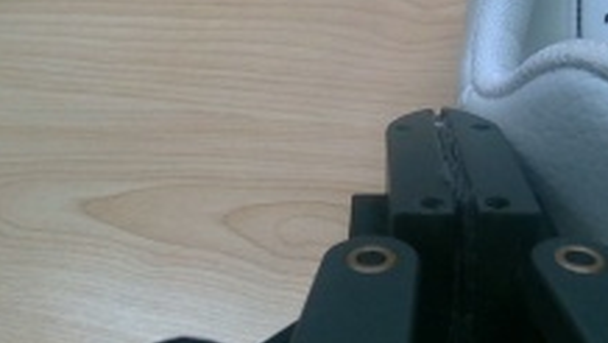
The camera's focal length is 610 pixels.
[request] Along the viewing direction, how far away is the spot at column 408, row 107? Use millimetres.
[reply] Around 223 millimetres.
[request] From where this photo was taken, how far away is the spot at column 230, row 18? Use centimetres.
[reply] About 29 centimetres.
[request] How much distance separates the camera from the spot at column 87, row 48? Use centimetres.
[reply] I'd say 30 centimetres.
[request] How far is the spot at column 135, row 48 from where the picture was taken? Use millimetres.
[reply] Roughly 291 millimetres from the viewpoint.
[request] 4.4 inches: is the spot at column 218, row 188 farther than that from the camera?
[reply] Yes
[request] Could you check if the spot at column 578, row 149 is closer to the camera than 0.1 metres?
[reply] Yes
